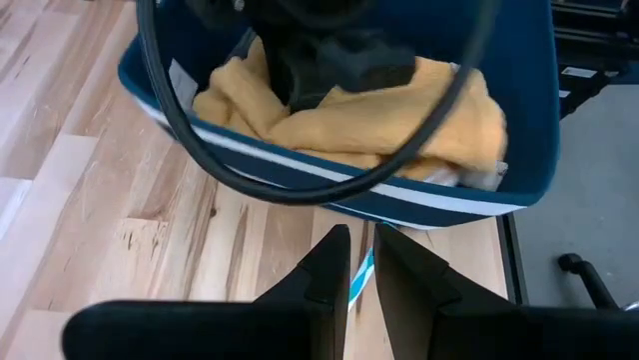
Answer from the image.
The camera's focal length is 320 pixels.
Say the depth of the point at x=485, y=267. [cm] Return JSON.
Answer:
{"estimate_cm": 30.6}
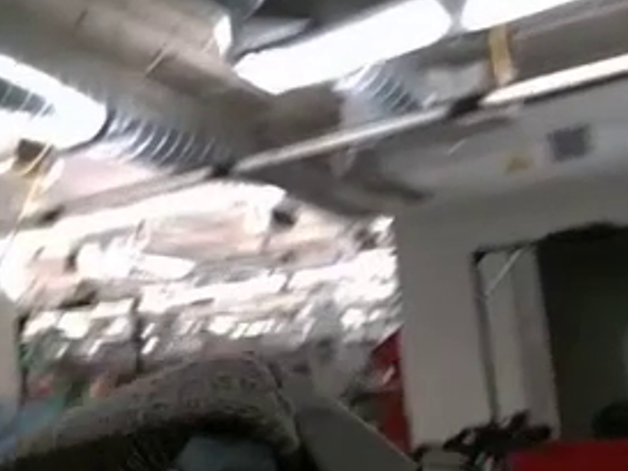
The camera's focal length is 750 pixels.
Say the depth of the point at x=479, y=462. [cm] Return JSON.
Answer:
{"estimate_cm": 302.3}
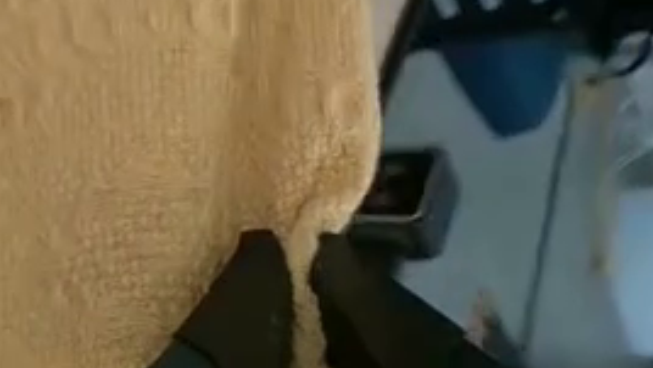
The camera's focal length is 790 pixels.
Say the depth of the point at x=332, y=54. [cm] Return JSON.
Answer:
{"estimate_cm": 11.2}
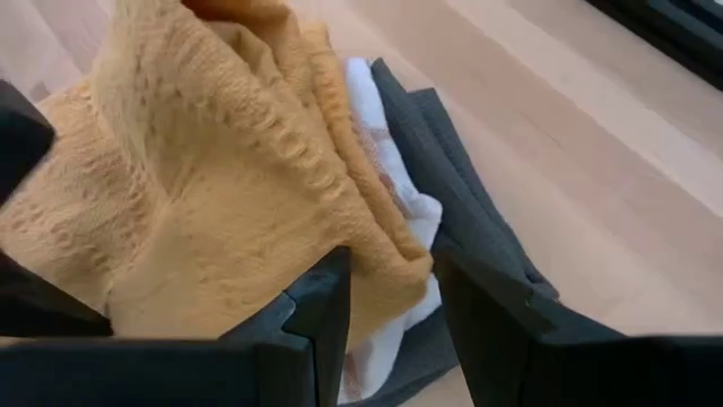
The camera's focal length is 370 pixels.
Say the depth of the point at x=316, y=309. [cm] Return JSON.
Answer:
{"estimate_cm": 6.6}
